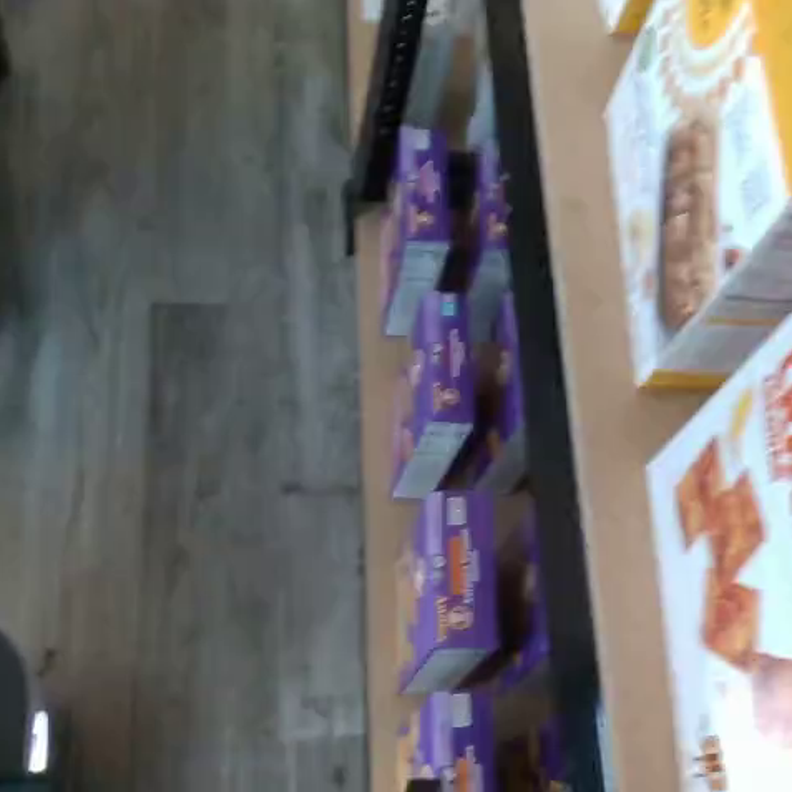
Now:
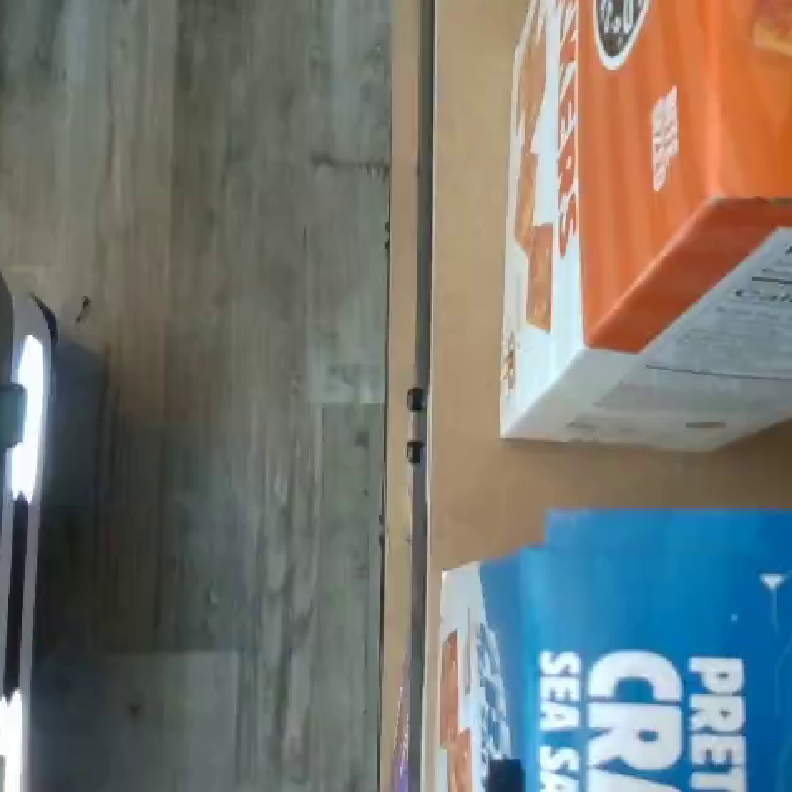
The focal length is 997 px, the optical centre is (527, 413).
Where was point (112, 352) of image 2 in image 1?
[75, 706]
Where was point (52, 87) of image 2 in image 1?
[20, 436]
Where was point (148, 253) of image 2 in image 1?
[116, 596]
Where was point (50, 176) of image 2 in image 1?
[15, 524]
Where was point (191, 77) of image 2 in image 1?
[162, 420]
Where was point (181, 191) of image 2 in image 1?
[151, 531]
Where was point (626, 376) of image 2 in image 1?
out of view
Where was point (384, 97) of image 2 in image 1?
[348, 428]
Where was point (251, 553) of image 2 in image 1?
out of view
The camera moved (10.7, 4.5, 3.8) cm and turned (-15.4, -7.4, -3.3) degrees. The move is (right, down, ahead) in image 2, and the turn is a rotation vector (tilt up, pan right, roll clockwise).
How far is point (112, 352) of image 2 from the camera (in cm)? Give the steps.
Same point in image 1: (75, 706)
Lens distortion: small
With the camera's turn undone = (75, 706) rotated by (15.4, 7.4, 3.3) degrees = (229, 402)
Parallax in x = 229 - 112 = 117 px
Pixels from centre = 229 - 527 = -298 px
Depth = (focal length × move right - pixels from centre × move ahead) / parallax = (997 × 10.7 - (-298) × 3.8) / 117 = (10667.9 - (-1132.4)) / 117 = 11800.3 / 117 = 100.9 cm
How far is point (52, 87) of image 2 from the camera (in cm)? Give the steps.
Same point in image 1: (20, 436)
Lens distortion: small
With the camera's turn undone = (20, 436) rotated by (15.4, 7.4, 3.3) degrees = (167, 144)
Parallax in x = 167 - 52 = 115 px
Pixels from centre = 167 - 527 = -360 px
Depth = (focal length × move right - pixels from centre × move ahead) / parallax = (997 × 10.7 - (-360) × 3.8) / 115 = (10667.9 - (-1368)) / 115 = 12035.9 / 115 = 104.7 cm
